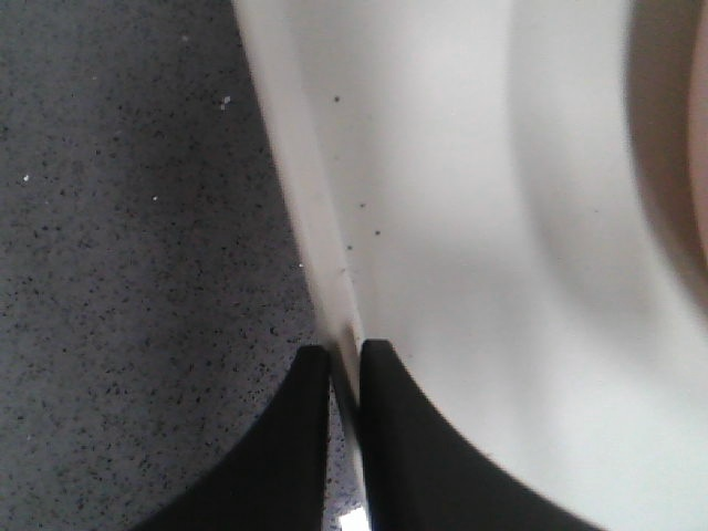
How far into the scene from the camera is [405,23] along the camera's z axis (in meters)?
0.12

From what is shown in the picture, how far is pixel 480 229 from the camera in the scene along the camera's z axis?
4.97 inches

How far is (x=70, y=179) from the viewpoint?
27.4 cm

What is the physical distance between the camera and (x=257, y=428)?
8.1 centimetres

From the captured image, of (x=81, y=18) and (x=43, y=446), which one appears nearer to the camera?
(x=43, y=446)

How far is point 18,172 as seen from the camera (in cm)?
27.4

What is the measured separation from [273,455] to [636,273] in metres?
0.10

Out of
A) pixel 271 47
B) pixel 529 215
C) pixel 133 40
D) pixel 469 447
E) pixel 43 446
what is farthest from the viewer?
pixel 133 40

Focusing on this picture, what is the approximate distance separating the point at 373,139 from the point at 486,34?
3.3cm

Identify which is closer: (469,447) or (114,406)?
(469,447)

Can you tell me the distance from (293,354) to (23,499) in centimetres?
14.2

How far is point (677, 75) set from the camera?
130 mm

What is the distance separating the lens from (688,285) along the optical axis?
127 millimetres

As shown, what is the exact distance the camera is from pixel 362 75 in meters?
0.12

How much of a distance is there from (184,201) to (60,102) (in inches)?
3.22

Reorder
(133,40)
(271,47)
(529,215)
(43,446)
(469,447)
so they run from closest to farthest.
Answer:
(469,447), (529,215), (271,47), (43,446), (133,40)

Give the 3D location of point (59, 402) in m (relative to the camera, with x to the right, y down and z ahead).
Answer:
(-0.133, 0.076, 0.262)

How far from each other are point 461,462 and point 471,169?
70mm

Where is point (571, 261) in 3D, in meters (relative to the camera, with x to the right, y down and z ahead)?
(0.054, 0.005, 0.127)

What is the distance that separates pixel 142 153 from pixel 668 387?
24.2cm

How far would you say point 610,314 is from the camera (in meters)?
0.13

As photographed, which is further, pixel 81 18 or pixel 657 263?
pixel 81 18

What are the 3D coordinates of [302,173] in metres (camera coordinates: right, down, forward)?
(-0.010, -0.020, 0.157)
